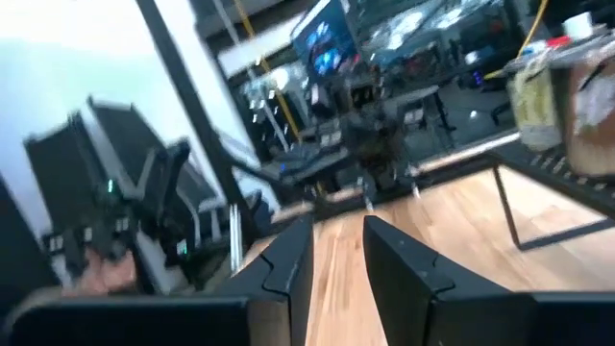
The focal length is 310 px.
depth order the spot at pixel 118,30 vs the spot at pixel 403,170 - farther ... The spot at pixel 118,30.
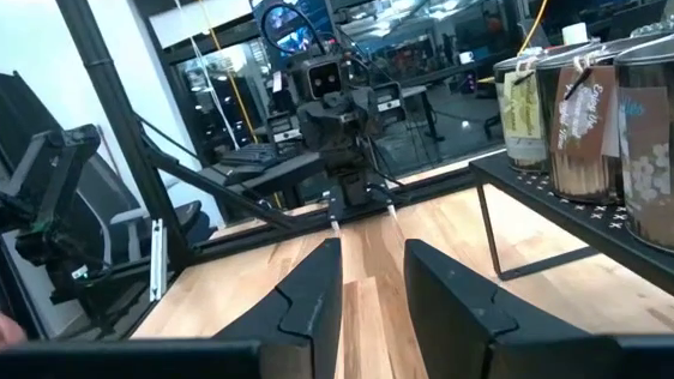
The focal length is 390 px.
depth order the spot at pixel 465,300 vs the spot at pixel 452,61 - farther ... The spot at pixel 452,61.
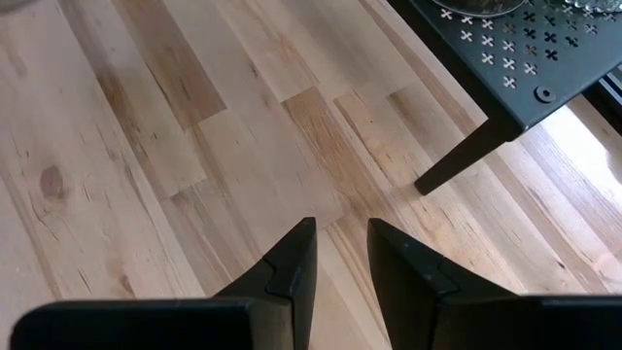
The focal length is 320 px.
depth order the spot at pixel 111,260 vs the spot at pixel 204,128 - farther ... The spot at pixel 204,128.
